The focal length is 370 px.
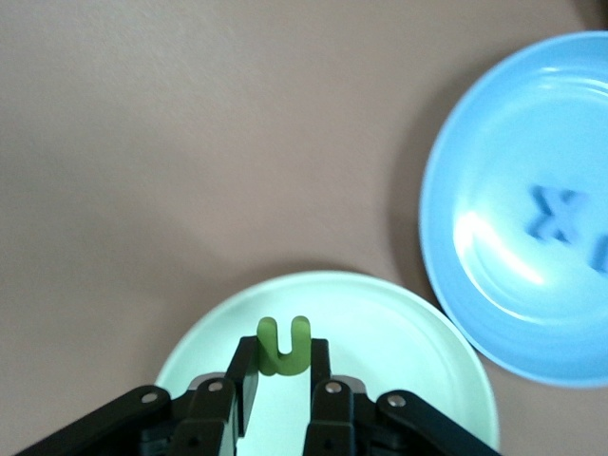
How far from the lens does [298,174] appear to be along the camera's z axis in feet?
0.701

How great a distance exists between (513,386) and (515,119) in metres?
0.164

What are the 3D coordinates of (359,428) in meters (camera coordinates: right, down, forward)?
(0.015, 0.057, 0.106)

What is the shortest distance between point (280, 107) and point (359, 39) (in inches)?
2.36

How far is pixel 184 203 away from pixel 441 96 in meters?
0.162

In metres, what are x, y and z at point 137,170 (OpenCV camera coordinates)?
(-0.096, -0.035, 0.208)

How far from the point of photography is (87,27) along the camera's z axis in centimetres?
20.1

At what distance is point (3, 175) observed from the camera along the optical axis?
0.204 meters

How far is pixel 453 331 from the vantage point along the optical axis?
199 millimetres

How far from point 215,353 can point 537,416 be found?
0.676 ft

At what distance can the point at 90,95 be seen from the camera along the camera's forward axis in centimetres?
20.4

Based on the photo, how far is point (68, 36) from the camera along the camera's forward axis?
20.1 cm

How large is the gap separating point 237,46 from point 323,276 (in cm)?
13.8

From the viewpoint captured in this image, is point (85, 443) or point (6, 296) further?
point (6, 296)

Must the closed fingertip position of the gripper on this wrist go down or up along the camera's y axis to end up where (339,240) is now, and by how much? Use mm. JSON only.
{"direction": "up", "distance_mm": 57}

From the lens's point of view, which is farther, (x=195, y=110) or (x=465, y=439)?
(x=195, y=110)

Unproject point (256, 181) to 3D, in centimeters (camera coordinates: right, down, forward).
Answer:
(-2.9, -2.9, 21.3)

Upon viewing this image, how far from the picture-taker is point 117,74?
0.204m

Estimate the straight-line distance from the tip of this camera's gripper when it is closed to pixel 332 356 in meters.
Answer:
0.058

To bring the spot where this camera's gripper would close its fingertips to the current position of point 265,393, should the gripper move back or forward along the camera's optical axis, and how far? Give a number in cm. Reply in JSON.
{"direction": "forward", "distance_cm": 5.1}

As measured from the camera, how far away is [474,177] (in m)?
0.213

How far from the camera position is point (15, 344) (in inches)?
8.32

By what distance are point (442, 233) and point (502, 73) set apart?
9.2 cm

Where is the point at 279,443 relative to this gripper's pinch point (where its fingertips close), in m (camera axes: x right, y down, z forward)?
(-0.006, 0.064, 0.054)

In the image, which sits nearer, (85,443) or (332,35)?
(85,443)
